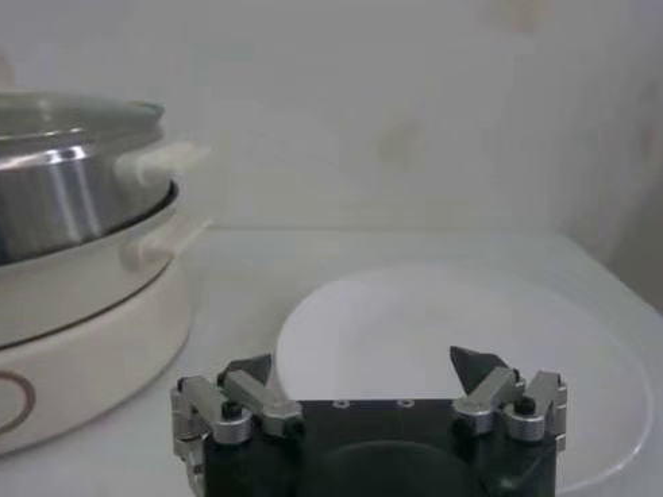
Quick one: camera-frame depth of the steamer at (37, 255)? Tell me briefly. 28.2 centimeters.
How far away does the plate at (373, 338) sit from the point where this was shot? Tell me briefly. I'd say 44.2 centimeters.
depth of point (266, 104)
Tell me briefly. It's roughly 65.1 centimeters from the lens.
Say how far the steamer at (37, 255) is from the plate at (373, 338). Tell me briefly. 29.1 centimeters
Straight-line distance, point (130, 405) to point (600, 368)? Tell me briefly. They're about 40.4 centimeters apart.
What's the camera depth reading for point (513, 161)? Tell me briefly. Point (513, 161) sits about 67.0 centimeters away.
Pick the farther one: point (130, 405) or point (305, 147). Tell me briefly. Point (305, 147) is farther.
